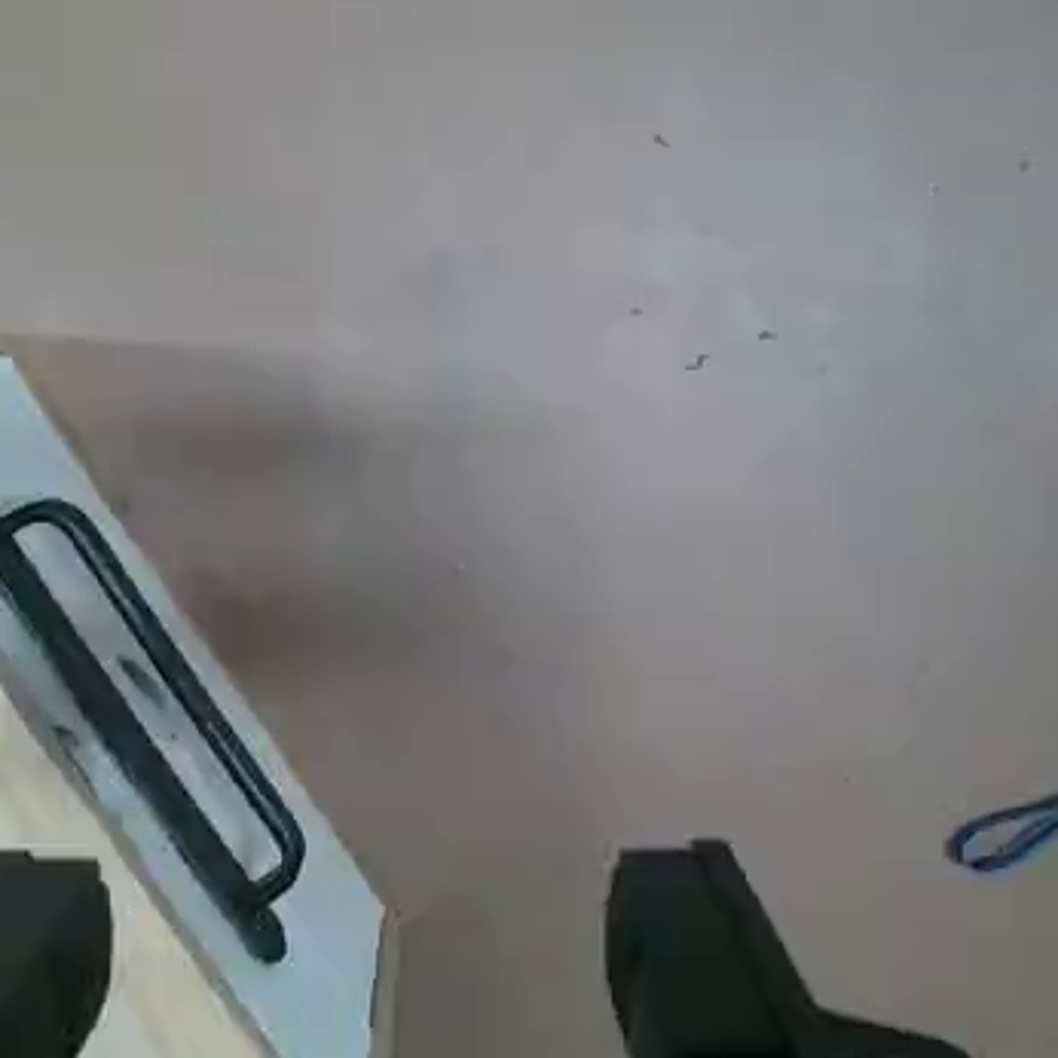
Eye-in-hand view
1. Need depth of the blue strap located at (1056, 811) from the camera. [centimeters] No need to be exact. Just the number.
58
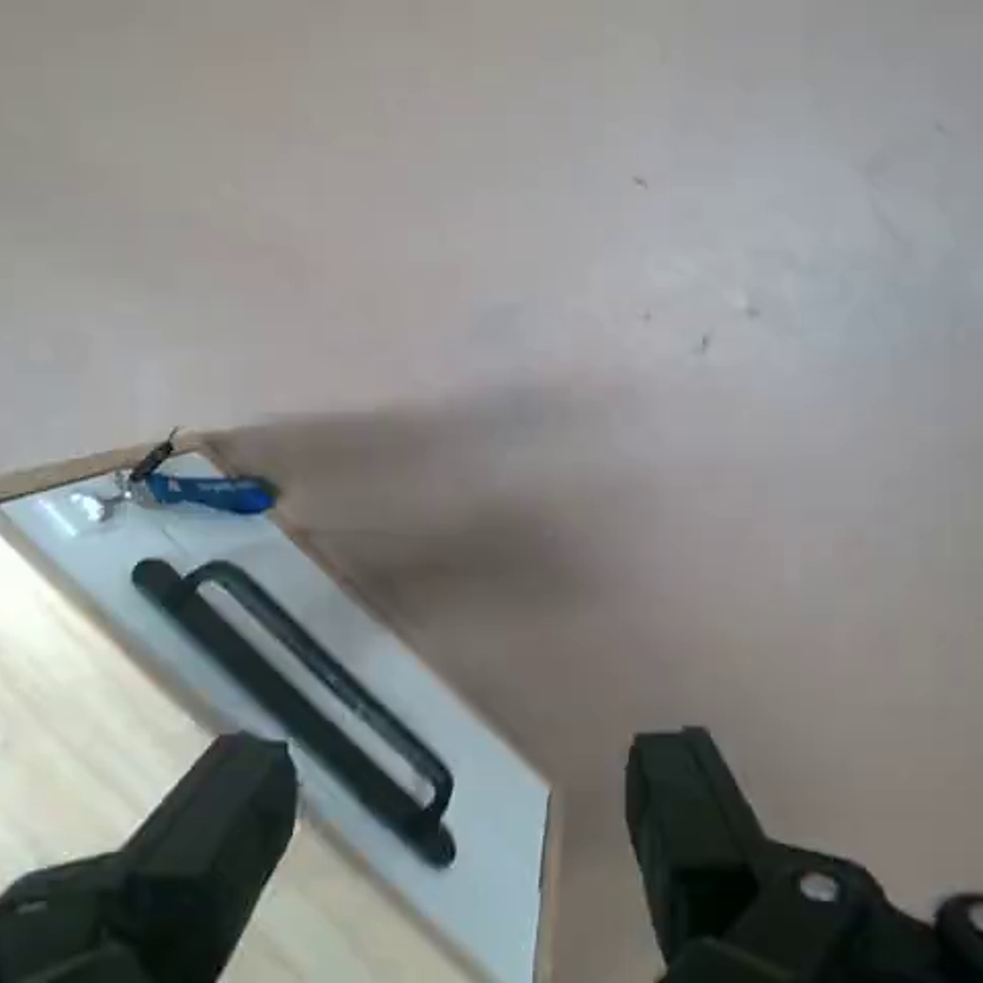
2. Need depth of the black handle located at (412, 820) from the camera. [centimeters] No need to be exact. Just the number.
38
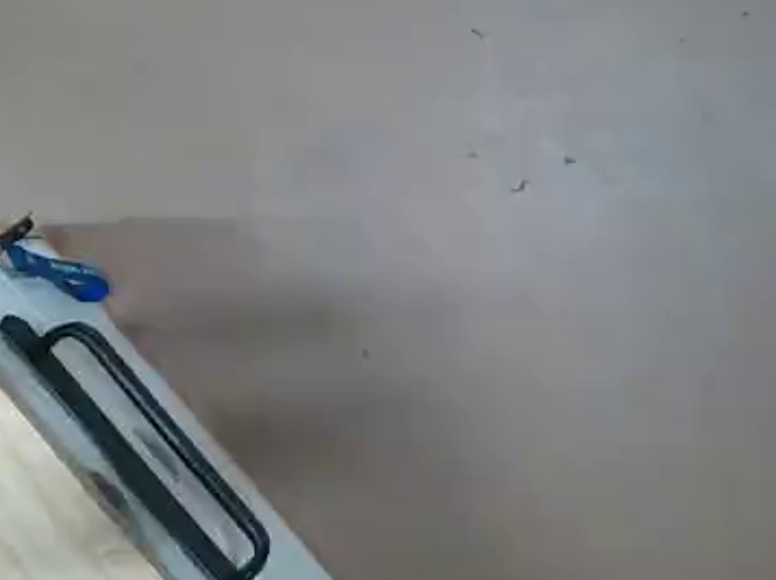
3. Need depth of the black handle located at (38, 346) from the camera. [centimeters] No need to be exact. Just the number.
43
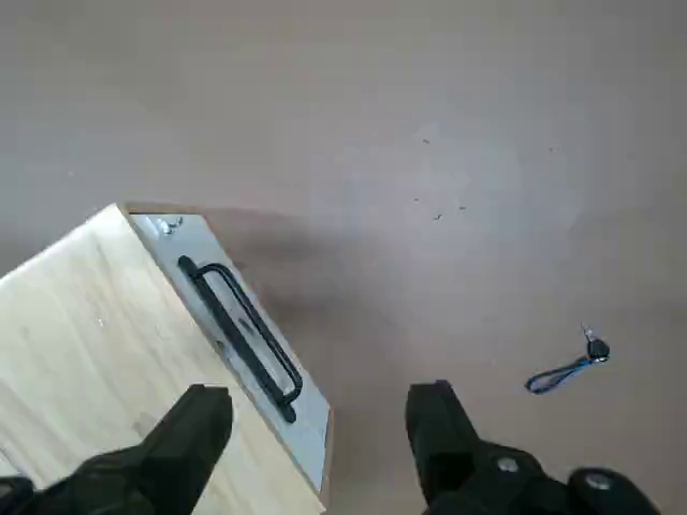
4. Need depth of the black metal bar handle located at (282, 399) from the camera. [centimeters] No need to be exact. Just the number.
43
